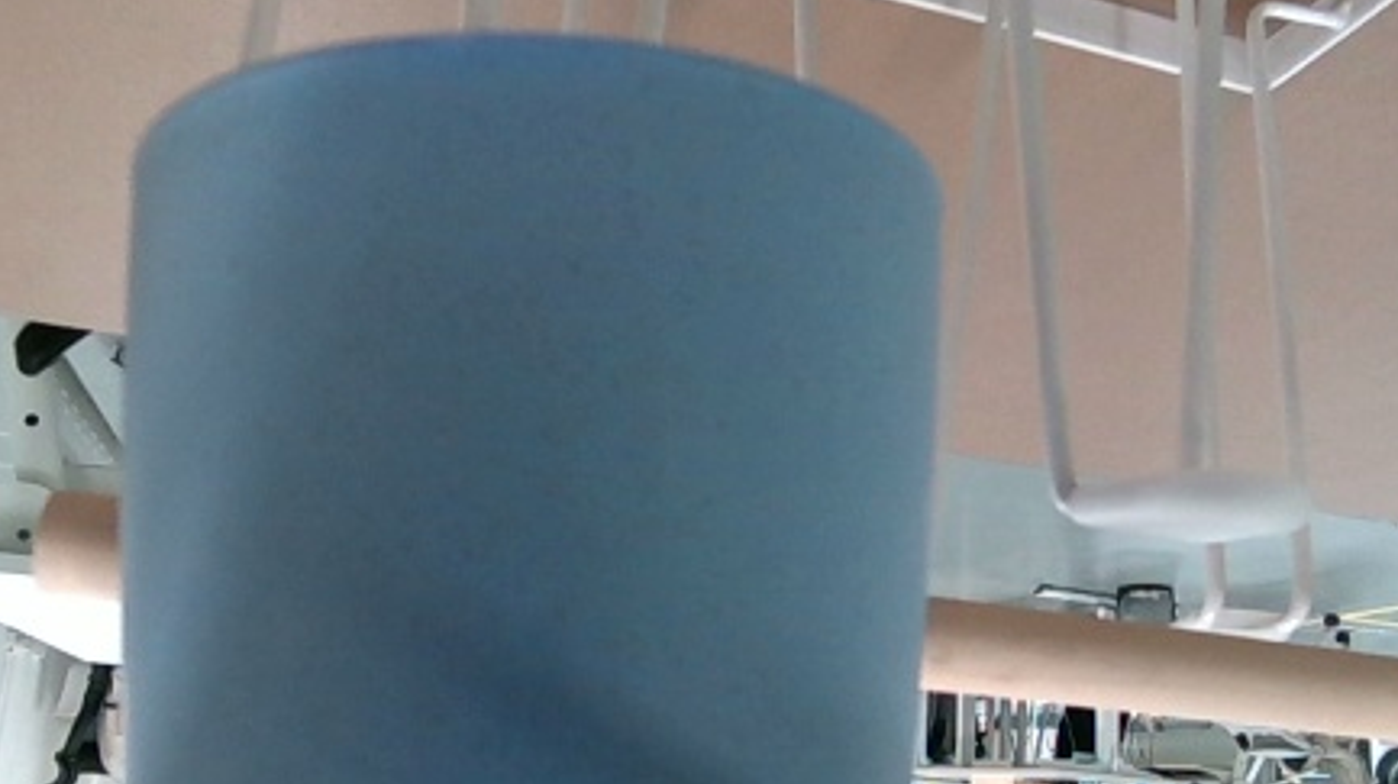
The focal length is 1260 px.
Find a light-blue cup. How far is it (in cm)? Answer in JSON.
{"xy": [531, 372], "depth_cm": 7.9}
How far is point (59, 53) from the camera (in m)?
0.356
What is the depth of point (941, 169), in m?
0.364
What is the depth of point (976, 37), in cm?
30.3
